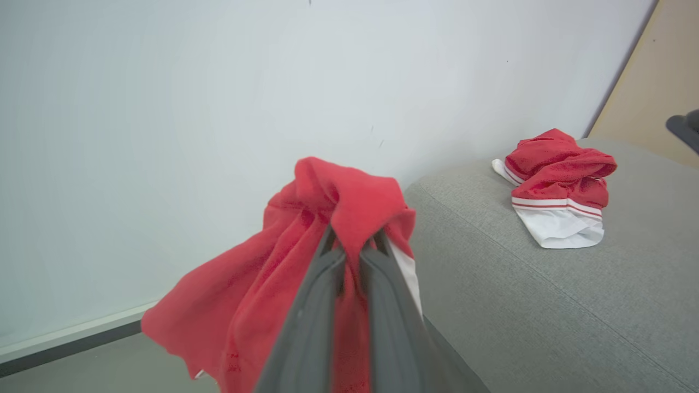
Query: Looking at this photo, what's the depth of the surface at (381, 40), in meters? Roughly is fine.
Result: 0.47
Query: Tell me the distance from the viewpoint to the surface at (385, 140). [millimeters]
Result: 596
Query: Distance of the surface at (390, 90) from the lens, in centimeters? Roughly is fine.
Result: 53
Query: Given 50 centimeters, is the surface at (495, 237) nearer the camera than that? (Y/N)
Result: Y
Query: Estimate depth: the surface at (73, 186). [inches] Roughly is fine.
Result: 13
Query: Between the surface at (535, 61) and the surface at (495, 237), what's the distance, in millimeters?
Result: 628
